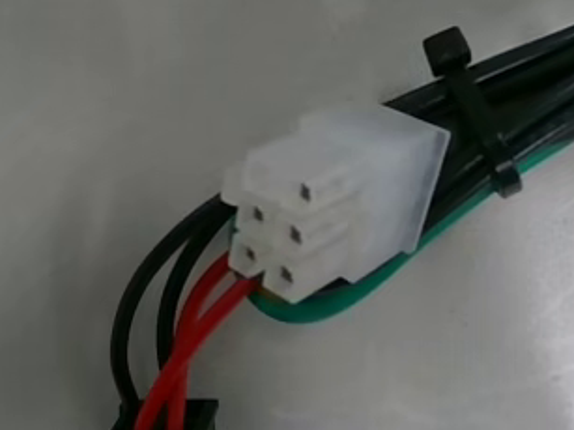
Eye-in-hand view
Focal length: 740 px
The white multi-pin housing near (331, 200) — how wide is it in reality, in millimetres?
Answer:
about 17 millimetres
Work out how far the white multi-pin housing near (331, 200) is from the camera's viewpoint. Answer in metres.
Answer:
about 0.063 metres
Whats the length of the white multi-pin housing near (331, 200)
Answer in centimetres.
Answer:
about 2.5 centimetres
